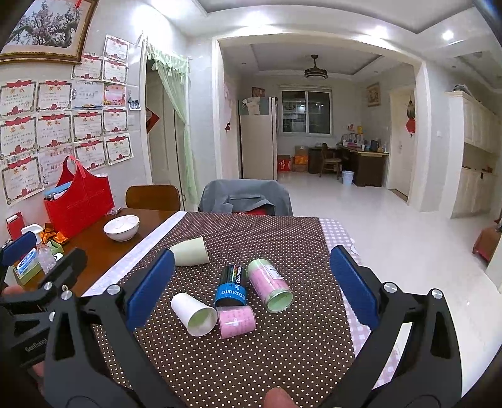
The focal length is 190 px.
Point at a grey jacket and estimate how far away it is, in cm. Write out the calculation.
Position in the image: (222, 196)
Opposite edges: (202, 194), (289, 198)
Span in pixels = √((289 − 202)² + (198 − 194)²) = 87 px
Physical span ≈ 49.9 cm
Depth = focal length × physical span / span in pixels = 190 × 49.9 / 87 = 109.0 cm
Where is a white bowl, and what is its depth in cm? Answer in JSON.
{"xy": [121, 224], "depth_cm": 69.1}
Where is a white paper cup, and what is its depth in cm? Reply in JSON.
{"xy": [199, 318], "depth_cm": 32.5}
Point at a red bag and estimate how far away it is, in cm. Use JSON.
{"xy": [88, 200], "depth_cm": 72.6}
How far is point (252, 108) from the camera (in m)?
3.615
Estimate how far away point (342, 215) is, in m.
2.338
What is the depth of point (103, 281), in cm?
40.1
